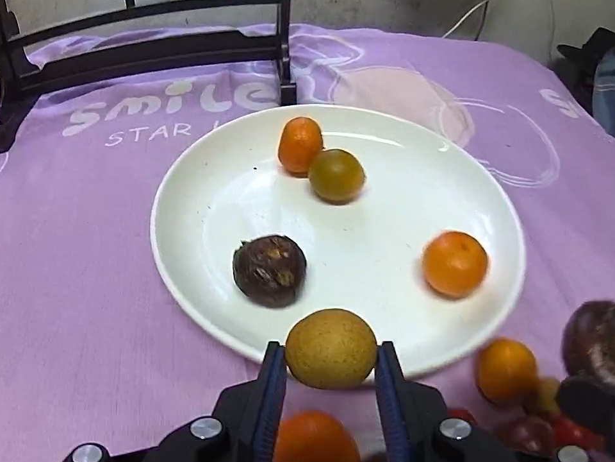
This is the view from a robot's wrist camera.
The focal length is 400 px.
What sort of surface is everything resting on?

Everything is resting on a purple cloth printed with white lettering and shapes.

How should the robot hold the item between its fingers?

Gently, without squeezing hard.

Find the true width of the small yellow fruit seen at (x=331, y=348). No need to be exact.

approx. 1 inch

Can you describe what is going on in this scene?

A gripper with two dark fingers is holding a round, brownish-yellow fruit near the edge of a large white plate. Two orange fruits, a greenish-brown one and a dark brown, wrinkled round item are spread out on the plate. More round produce in orange, red and dark colours can be seen around the gripper at the bottom right.

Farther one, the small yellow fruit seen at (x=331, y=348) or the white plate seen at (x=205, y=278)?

the white plate

